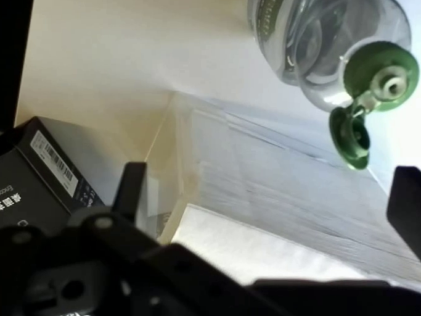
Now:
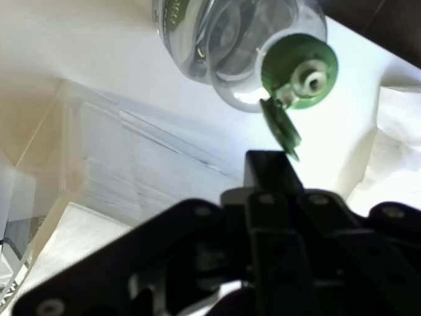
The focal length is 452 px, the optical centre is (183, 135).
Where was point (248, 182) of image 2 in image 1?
moved
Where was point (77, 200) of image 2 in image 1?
[194, 201]
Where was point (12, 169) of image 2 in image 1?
hidden
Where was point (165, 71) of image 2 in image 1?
[265, 73]
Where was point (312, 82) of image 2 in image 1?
[391, 87]
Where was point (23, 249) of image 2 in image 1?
hidden
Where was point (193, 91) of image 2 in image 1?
[292, 90]
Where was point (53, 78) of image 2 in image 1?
[165, 91]
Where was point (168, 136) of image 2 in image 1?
[273, 133]
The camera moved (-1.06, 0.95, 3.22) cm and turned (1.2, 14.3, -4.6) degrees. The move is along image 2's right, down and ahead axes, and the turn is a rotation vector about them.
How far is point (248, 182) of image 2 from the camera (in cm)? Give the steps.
Match in image 1: it moved, so can't triangulate
Estimated depth ≈ 15.2 cm
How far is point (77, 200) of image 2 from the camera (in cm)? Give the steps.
Match in image 1: (194, 201)
Lens distortion: small
Without the rotation = (194, 201) rotated by (-1.2, -14.3, 4.6) degrees = (73, 209)
Disparity in y = 209 − 200 = 9 px, too small to triangulate
Estimated depth ≈ 23.6 cm
